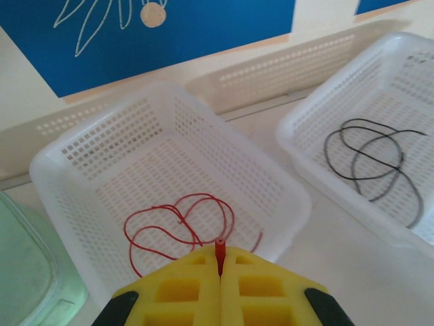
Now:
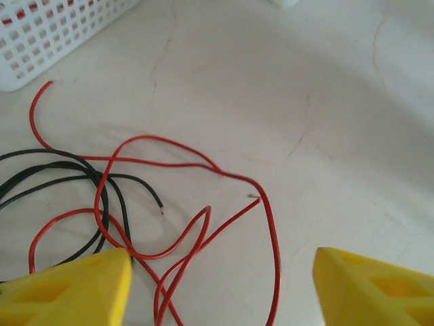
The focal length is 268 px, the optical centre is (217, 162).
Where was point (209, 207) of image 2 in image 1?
out of view
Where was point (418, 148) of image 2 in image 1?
out of view
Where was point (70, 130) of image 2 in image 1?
out of view
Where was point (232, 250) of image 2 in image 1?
out of view
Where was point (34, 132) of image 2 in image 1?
out of view
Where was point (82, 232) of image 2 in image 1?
out of view
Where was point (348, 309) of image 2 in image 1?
on the gripper
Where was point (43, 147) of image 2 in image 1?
out of view
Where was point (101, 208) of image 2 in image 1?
out of view
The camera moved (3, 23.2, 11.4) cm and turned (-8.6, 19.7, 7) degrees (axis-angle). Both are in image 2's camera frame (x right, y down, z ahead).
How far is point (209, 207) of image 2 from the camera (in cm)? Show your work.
In image 1: out of view, so can't triangulate
Estimated depth ≈ 22.4 cm
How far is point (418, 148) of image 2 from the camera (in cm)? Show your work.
In image 1: out of view, so can't triangulate
Estimated depth ≈ 28.5 cm
